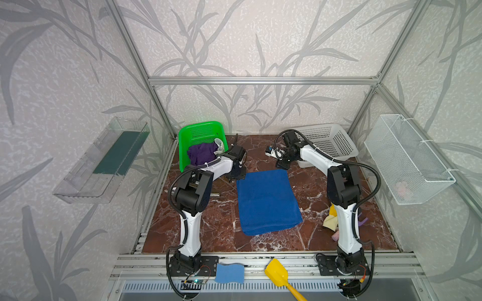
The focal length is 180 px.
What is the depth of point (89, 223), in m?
0.65
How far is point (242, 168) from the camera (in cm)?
94.3
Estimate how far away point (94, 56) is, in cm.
66.9
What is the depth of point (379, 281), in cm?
72.4
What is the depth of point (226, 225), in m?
0.86
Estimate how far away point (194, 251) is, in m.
0.64
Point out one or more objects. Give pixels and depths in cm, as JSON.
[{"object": "blue sponge", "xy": [230, 272], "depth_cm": 71.0}, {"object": "yellow plastic shovel", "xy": [276, 271], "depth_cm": 72.8}, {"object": "small circuit board", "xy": [196, 284], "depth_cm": 72.5}, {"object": "pink item in wire basket", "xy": [400, 188], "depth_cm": 74.9}]
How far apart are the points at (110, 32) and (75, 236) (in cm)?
76.6
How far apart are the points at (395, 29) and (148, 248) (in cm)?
143.8
